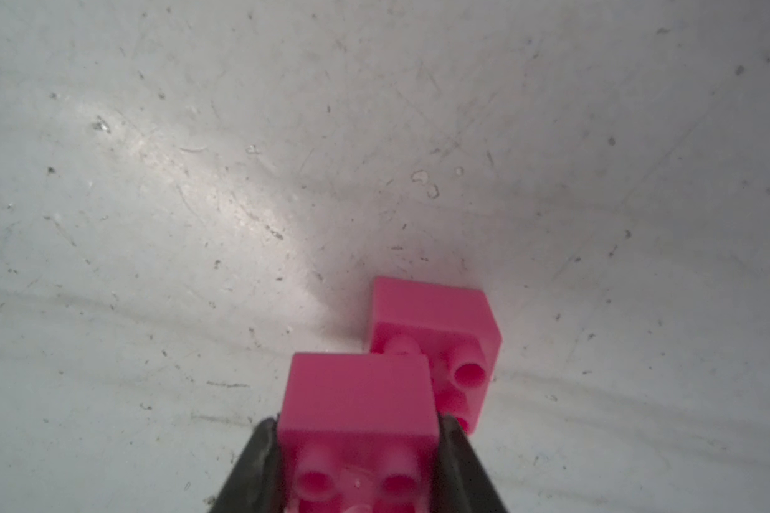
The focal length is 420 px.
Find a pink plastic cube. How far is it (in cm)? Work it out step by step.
Position in the image: (359, 433)
Edge pixels: (282, 450), (435, 453)
Size in the image = sqrt((435 - 282)^2 + (453 - 450)^2) = 153 px
True size: about 3.0 cm
Depth = focal length * true size / size in the image = 420 * 3.0 / 153 = 8.2 cm
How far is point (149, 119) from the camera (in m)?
0.105
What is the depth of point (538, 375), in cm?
12.8
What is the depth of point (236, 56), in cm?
9.9
